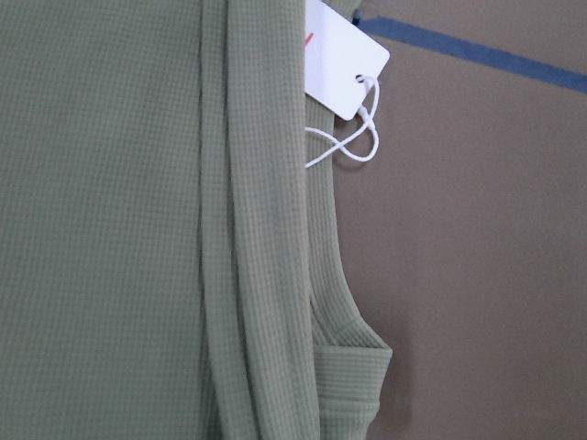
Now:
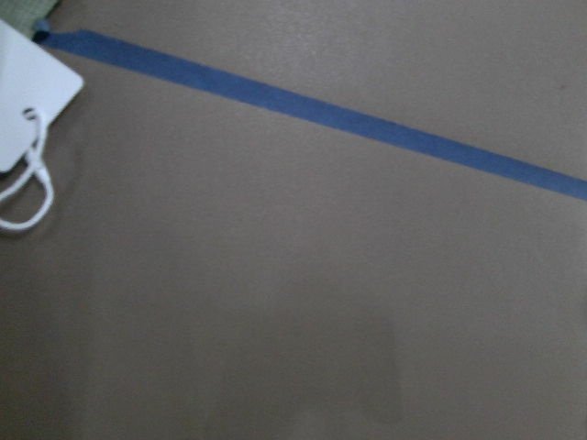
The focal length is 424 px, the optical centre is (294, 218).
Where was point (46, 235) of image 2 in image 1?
[374, 169]
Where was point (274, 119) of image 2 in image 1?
[517, 79]
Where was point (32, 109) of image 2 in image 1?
[360, 75]
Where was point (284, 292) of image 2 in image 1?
[541, 217]
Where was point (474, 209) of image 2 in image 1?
out of view
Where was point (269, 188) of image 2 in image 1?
[520, 133]
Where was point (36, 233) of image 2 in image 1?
[368, 168]
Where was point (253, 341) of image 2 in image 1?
[523, 255]
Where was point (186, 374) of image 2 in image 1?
[479, 279]
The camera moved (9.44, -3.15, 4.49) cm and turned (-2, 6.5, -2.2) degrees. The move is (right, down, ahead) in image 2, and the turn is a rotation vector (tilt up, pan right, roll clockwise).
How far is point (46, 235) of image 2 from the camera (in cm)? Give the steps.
Same point in image 1: (374, 169)
Lens distortion: small
Without the rotation = (374, 169) rotated by (2, -6.5, 2.2) degrees = (327, 157)
Parallax in x = 327 - 46 = 281 px
Pixels from centre = 327 - 294 = 33 px
Depth = (focal length * move right - pixels from centre * move ahead) / parallax = (424 * 9.44 - 33 * 4.49) / 281 = (4002.56 - 148.17) / 281 = 3854.39 / 281 = 13.7 cm
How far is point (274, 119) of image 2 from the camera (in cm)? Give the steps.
Same point in image 1: (517, 79)
Lens distortion: small
Without the rotation = (517, 79) rotated by (2, -6.5, 2.2) degrees = (466, 78)
Parallax in x = 466 - 274 = 192 px
Pixels from centre = 466 - 294 = 172 px
Depth = (focal length * move right - pixels from centre * move ahead) / parallax = (424 * 9.44 - 172 * 4.49) / 192 = (4002.56 - 772.28) / 192 = 3230.28 / 192 = 16.8 cm
